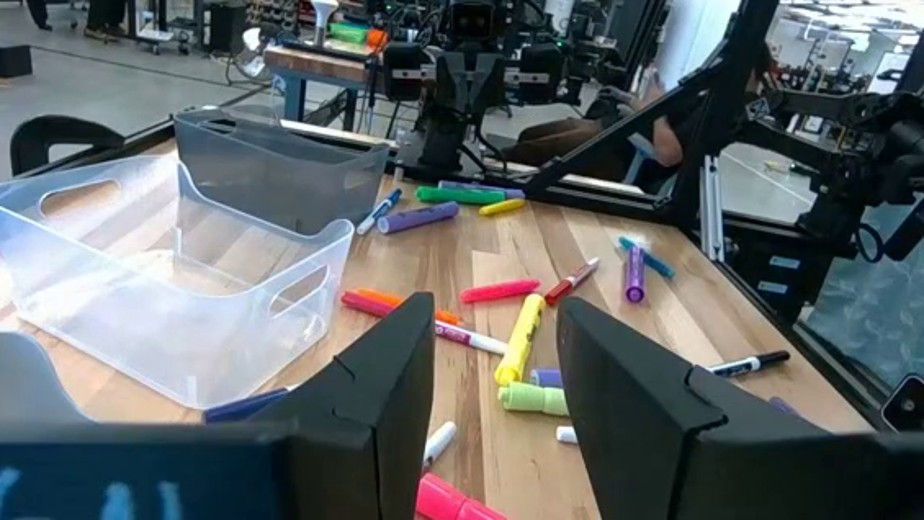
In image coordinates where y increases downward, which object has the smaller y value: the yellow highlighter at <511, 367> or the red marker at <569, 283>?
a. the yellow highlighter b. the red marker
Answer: b
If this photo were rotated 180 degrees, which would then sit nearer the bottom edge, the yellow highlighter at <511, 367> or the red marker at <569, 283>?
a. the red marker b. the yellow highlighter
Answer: a
